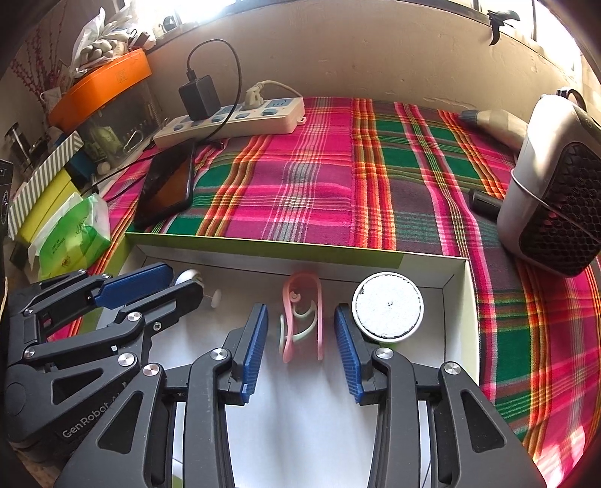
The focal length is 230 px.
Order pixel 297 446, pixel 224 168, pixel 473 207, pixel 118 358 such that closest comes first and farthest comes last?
1. pixel 118 358
2. pixel 297 446
3. pixel 473 207
4. pixel 224 168

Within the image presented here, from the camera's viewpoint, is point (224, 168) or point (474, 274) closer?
point (474, 274)

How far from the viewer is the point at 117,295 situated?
0.348 feet

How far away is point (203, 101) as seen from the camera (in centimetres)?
26.0

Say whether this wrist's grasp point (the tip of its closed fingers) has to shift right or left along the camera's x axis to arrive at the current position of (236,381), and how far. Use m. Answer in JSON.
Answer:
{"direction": "left", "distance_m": 0.023}

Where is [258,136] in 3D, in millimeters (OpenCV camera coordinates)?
(-50, -144, 261)

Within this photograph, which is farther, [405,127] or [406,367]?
[405,127]

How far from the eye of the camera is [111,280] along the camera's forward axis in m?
0.103

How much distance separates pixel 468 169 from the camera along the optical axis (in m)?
0.189

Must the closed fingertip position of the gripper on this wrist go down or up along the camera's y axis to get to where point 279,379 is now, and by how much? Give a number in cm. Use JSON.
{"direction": "down", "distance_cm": 3.3}

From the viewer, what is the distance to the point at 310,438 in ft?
0.297

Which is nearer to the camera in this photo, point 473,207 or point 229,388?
point 229,388

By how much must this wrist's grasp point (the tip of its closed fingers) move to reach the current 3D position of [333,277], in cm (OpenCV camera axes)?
(1.9, -2.1, 0.5)

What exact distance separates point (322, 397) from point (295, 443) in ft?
0.100

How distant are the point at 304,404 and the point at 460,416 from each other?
0.081 metres

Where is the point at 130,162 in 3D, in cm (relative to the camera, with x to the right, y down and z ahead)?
(-31.7, -16.7, 32.5)

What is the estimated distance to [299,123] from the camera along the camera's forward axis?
10.53 inches

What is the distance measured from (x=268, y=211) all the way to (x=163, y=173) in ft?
0.551

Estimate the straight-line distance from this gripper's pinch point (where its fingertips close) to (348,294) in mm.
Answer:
30

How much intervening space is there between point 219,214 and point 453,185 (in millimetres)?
218

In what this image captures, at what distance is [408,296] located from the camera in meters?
0.095

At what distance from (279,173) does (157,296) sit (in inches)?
6.00

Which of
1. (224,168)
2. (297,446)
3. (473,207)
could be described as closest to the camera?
(297,446)

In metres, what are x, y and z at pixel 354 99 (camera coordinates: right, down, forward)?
(0.088, -0.242, 0.303)

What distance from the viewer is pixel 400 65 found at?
0.260 metres

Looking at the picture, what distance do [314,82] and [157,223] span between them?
344mm

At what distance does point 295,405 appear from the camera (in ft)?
0.336
